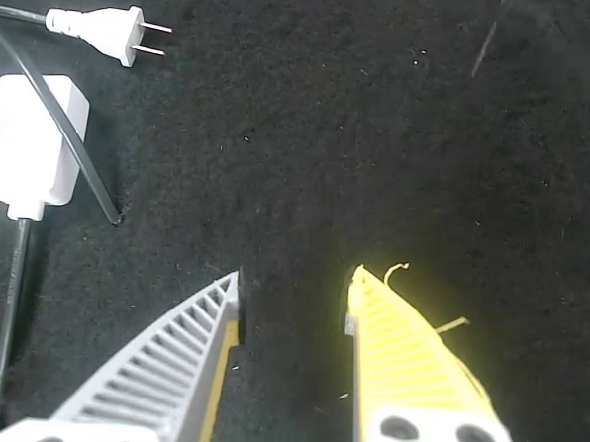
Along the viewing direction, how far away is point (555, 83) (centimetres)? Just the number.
20.3
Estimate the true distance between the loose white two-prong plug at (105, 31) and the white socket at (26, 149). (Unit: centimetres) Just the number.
6.3
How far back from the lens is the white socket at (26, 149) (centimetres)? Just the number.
16.2
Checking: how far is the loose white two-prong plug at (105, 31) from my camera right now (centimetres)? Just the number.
18.8
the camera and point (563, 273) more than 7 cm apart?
yes
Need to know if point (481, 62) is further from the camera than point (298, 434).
yes
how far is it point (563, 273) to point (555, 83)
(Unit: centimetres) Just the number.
8.7
